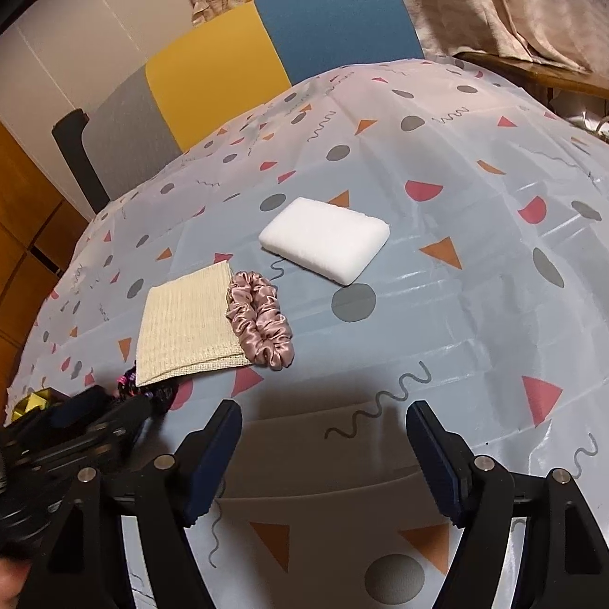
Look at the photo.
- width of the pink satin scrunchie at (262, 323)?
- 3.4 centimetres
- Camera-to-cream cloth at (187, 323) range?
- 19.5 centimetres
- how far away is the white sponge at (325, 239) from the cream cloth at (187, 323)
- 11.9 centimetres
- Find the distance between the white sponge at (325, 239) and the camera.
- 20.5 centimetres
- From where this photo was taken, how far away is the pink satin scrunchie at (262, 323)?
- 18.3 centimetres
